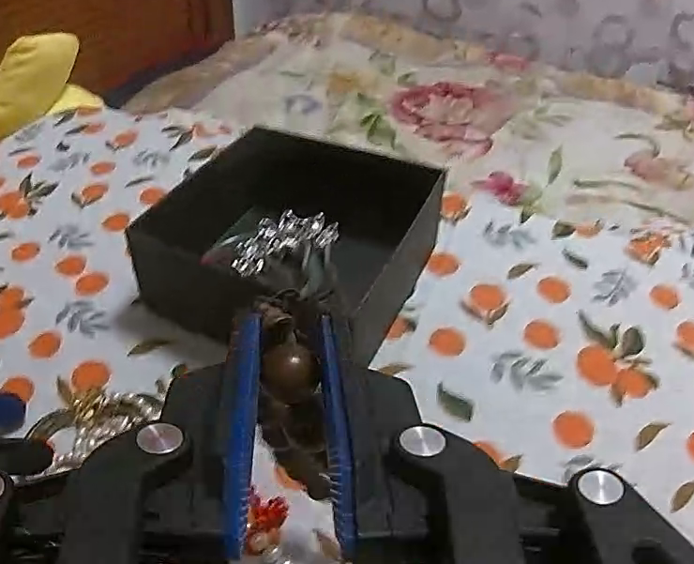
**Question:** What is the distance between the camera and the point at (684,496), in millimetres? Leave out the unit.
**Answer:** 226

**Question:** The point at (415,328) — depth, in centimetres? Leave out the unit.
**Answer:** 31.0

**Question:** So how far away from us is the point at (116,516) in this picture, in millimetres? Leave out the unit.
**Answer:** 64

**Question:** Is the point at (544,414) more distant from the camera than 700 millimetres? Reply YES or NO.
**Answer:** NO.

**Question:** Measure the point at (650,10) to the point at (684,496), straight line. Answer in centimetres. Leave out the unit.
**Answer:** 199.7

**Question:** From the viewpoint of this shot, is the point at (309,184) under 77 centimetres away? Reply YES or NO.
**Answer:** YES.

